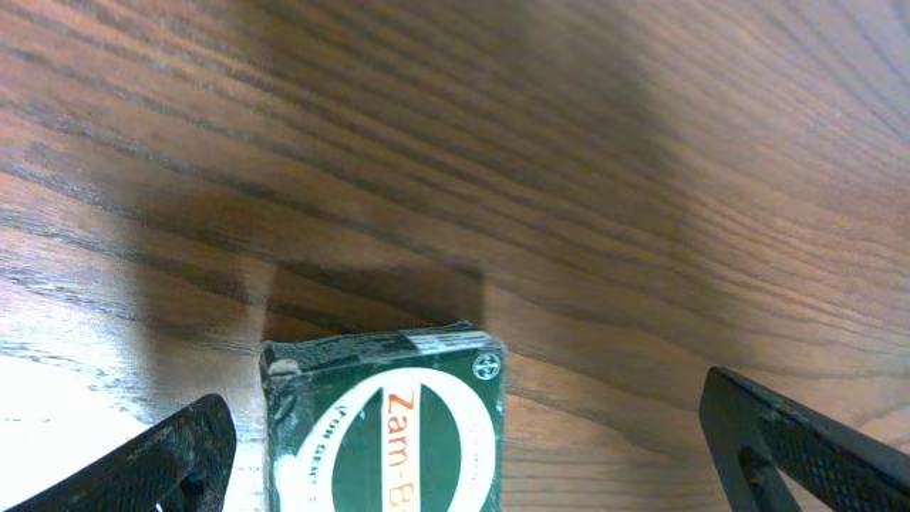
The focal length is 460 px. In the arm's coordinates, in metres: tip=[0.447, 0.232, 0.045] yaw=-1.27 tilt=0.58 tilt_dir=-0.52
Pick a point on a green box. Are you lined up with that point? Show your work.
Green box: at (387, 398)
Spot straight below the gripper: (420, 397)
Gap right in the image ≈ -0.007 m
Gap up in the image ≈ 0.000 m
Image right, in the arm's axes = (cos(yaw), sin(yaw)) = (cos(-1.27), sin(-1.27)) = (0.296, -0.955)
Image up, in the arm's axes = (-sin(yaw), cos(yaw)) = (0.955, 0.296)
Move = gap right * image right + gap up * image up = -0.007 * (0.296, -0.955) + 0.000 * (0.955, 0.296) = (-0.002, 0.007) m
Goal = tip + move = (0.447, 0.232) + (-0.002, 0.007) = (0.445, 0.239) m
Length of the move = sqrt((-0.002)^2 + 0.007^2) = 0.007 m
Lined up (within 0.02 m)? 0.007 < 0.02, so yes
